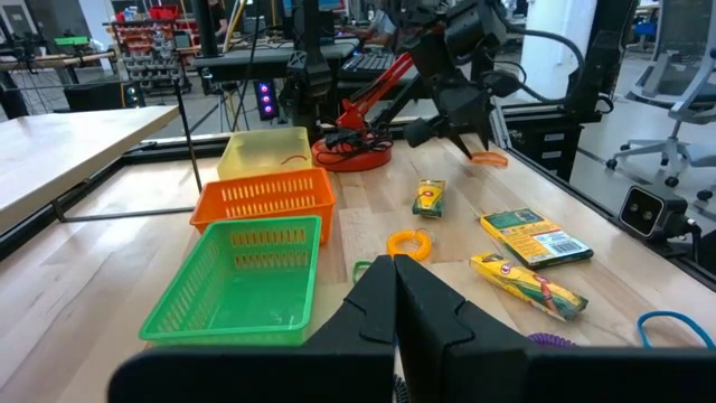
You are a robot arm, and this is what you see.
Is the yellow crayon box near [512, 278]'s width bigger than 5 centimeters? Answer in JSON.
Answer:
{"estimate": false}
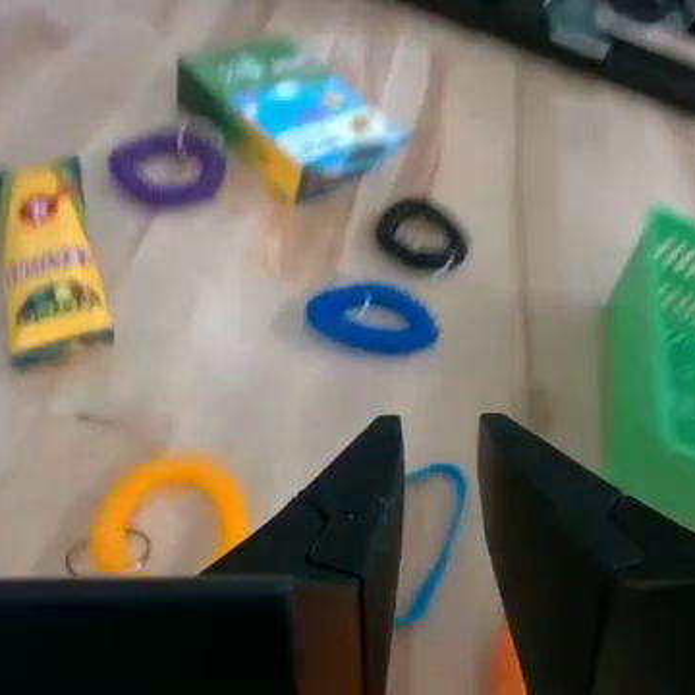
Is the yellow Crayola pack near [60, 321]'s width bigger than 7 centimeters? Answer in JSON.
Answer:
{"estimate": false}
